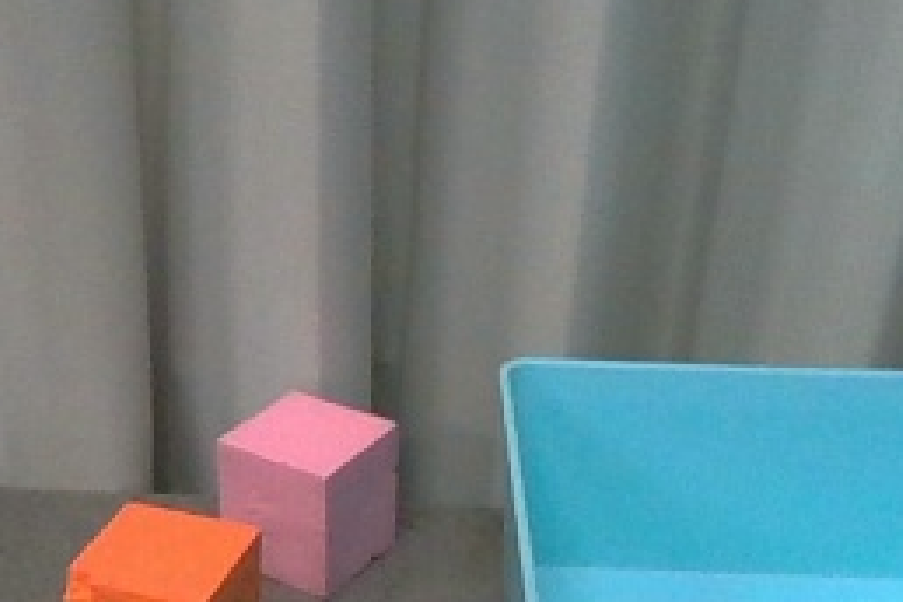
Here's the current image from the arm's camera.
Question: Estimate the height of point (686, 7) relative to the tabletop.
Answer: About 22.2 cm.

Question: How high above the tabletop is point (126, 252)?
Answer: About 11.4 cm.

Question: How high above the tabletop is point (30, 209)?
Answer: About 14.1 cm.

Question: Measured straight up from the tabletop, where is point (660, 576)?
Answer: About 0.0 cm.

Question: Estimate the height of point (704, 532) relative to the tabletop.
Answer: About 1.7 cm.

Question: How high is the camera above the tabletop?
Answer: About 35.0 cm.

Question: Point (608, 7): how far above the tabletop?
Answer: About 22.8 cm.

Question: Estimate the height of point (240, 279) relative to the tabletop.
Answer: About 9.9 cm.

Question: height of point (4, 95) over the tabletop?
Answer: About 19.4 cm.

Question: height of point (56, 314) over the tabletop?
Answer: About 8.9 cm.

